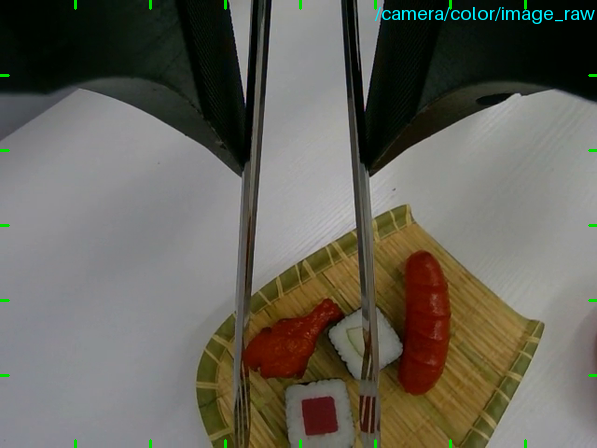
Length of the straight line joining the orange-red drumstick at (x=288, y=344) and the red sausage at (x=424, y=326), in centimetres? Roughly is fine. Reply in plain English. My estimate is 9 cm.
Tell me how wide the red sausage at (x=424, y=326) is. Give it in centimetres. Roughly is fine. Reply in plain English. Around 3 cm across.
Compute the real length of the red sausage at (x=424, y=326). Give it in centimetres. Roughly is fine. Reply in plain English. I make the red sausage at (x=424, y=326) about 9 cm.
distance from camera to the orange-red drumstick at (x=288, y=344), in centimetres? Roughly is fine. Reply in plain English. Roughly 24 cm from the viewpoint.
